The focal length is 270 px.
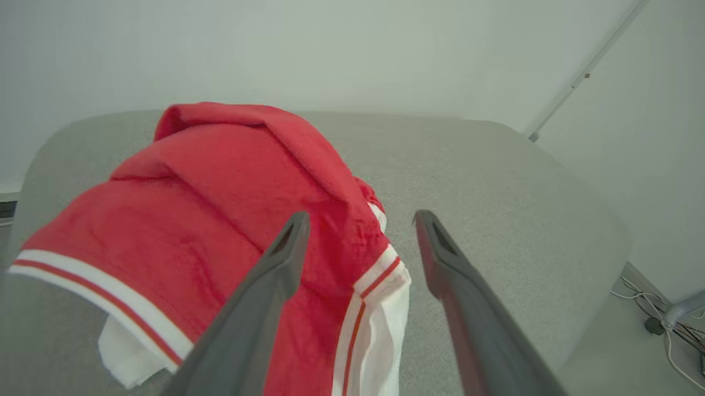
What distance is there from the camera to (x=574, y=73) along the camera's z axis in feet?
2.441

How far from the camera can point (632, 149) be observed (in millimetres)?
702

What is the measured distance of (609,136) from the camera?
73.4cm

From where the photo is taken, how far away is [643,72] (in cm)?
64.9

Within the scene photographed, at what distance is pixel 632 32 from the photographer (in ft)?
2.094

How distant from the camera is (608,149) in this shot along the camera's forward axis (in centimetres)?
74.6

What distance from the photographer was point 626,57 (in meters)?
0.662
